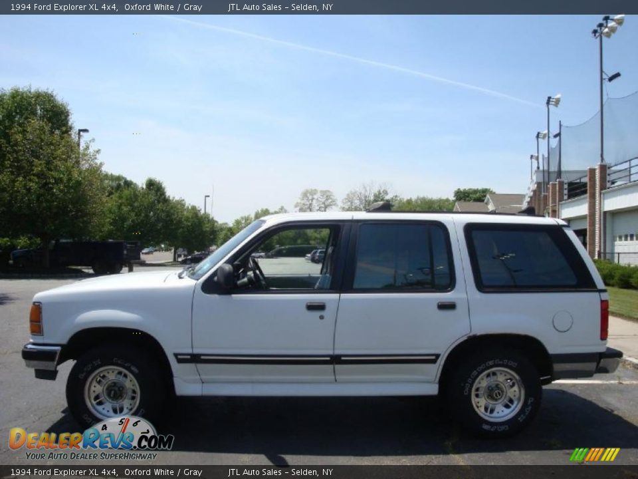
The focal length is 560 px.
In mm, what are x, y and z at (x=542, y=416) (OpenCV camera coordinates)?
(2355, 1865, 5863)

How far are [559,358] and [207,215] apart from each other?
48709 millimetres

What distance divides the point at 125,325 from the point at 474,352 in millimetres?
3145

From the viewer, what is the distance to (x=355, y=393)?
16.2 feet

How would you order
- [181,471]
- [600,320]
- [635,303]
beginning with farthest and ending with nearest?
[635,303] > [600,320] > [181,471]

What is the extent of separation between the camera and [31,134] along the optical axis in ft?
94.2

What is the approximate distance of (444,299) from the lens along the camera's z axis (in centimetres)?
502

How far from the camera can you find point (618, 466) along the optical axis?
15.2ft

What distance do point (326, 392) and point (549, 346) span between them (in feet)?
6.83

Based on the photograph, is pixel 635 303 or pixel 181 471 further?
pixel 635 303

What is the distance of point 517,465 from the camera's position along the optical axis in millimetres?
4594

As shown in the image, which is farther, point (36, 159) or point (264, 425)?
point (36, 159)

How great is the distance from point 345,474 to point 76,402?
2454mm

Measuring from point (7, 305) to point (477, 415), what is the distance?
42.8 feet

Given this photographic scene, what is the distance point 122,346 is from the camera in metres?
5.01

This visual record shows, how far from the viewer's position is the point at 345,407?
609 cm

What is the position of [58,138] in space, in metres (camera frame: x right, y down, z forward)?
(-14.00, -5.42, 29.97)

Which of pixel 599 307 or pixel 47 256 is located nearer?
pixel 599 307

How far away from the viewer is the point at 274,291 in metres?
5.02

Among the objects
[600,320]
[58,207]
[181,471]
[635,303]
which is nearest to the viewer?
[181,471]

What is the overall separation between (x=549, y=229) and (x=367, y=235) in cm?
179

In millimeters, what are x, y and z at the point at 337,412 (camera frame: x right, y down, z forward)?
(194, 1835, 5902)

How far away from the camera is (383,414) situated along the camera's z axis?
5.88 meters
